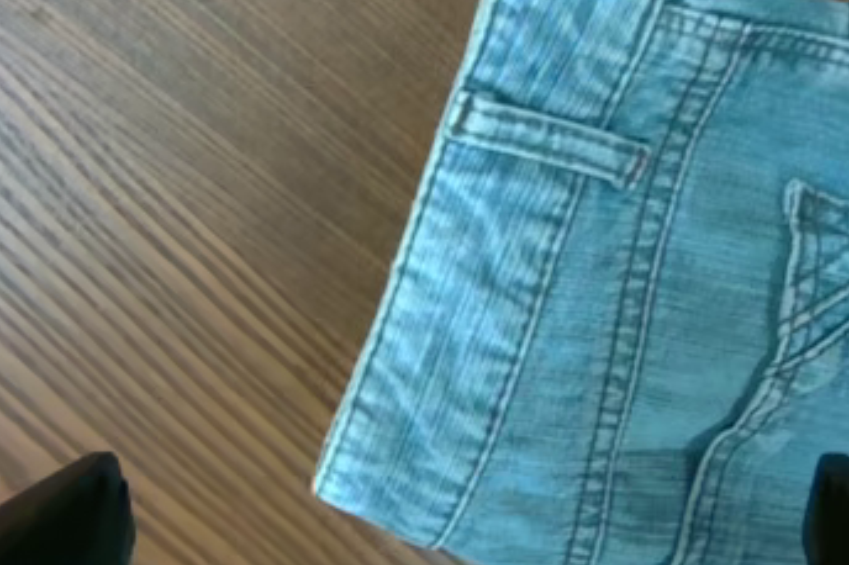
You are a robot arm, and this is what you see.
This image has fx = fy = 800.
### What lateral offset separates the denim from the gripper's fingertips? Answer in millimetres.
Right 97 mm.

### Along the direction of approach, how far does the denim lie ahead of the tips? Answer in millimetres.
Around 141 mm.

